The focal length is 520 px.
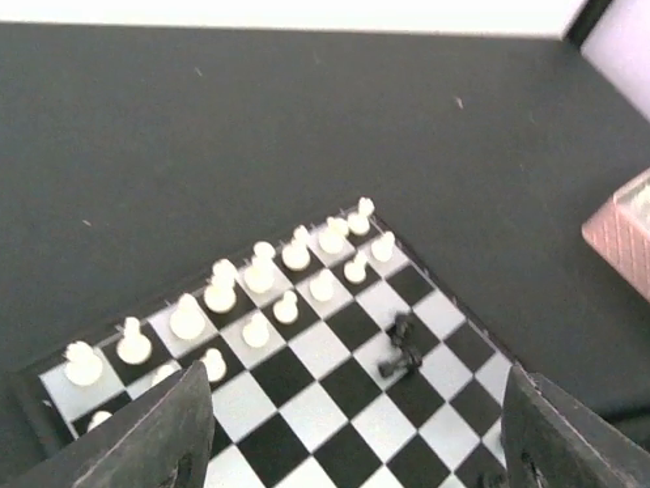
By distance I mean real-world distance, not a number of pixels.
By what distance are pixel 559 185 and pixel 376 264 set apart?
27.4 centimetres

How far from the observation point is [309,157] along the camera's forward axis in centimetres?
47.9

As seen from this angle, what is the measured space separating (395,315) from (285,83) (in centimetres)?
29.2

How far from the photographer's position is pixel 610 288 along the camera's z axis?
0.47 m

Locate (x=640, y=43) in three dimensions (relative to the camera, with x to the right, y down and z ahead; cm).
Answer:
(48.0, -30.4, 73.3)

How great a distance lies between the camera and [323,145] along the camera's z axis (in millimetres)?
493

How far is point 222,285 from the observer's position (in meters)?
0.33

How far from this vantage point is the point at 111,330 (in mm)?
325

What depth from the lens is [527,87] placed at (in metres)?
0.66

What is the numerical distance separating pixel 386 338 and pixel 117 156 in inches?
10.35

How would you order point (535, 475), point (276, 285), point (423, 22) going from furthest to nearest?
1. point (423, 22)
2. point (276, 285)
3. point (535, 475)

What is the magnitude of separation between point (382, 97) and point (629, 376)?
1.201 ft

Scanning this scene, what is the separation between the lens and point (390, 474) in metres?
0.31

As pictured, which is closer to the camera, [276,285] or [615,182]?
[276,285]

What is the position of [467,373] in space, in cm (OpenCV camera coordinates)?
(10.1, 9.2, 36.1)

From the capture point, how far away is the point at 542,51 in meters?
0.74

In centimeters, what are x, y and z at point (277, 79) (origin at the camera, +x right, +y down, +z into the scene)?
(-5.0, -17.5, 54.0)

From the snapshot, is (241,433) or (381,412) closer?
(241,433)

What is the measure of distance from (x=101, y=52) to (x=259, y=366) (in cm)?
36.0

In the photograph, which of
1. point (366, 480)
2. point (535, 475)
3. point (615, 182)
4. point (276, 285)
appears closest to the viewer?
point (535, 475)

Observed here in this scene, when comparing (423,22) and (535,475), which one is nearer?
(535,475)

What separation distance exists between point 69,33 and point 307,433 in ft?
1.47

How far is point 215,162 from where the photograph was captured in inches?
17.59
